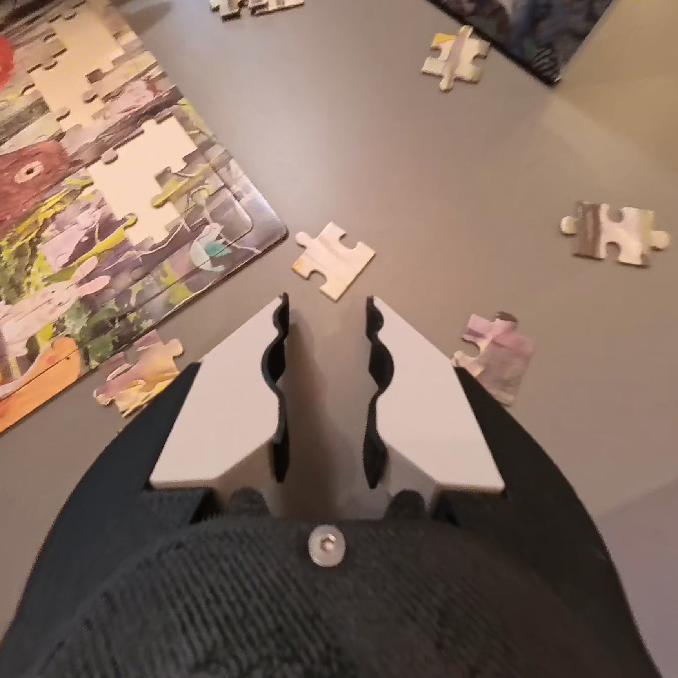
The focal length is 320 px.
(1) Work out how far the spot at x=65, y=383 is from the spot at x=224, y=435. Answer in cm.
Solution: Around 14.3 cm.
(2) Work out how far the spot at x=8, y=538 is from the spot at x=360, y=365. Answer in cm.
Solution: Around 18.1 cm.
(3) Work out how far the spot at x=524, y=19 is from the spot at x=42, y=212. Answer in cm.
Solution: Around 29.9 cm.
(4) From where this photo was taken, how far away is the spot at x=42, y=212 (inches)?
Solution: Around 7.1 in.
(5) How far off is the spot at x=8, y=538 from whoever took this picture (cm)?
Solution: Around 14.4 cm.
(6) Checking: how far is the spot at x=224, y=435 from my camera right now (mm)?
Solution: Around 72 mm.
